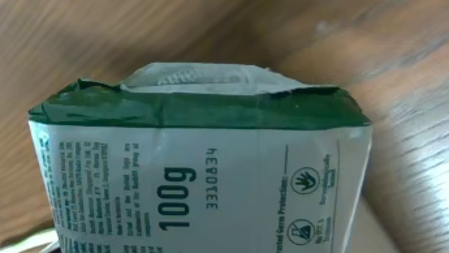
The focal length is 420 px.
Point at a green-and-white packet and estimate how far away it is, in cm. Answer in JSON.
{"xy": [203, 157], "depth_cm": 6.4}
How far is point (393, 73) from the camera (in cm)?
18.4
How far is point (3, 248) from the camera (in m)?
0.407
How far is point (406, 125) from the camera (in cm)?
18.8
